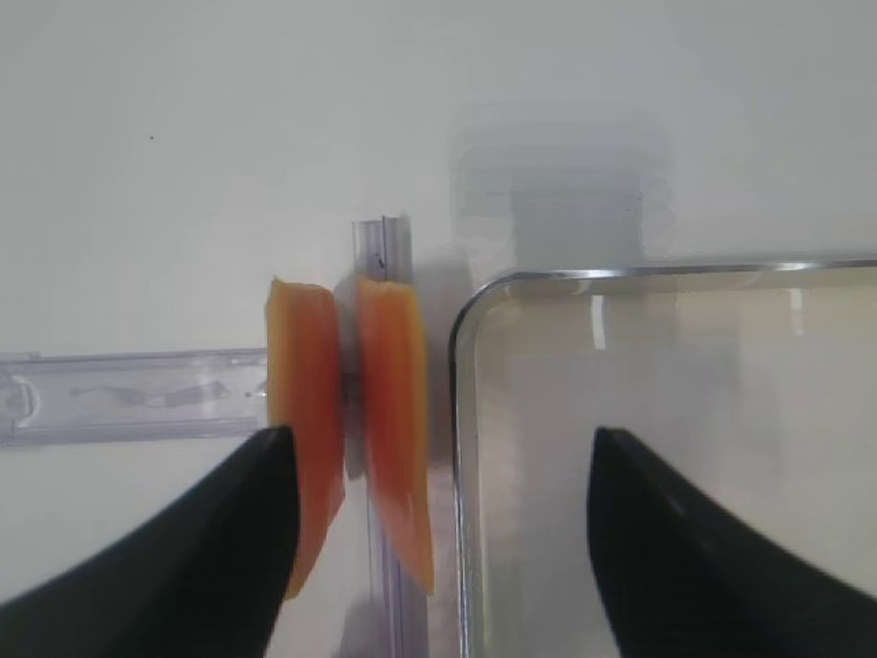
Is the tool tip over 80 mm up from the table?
Yes
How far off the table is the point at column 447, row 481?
0 mm
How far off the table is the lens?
271 mm
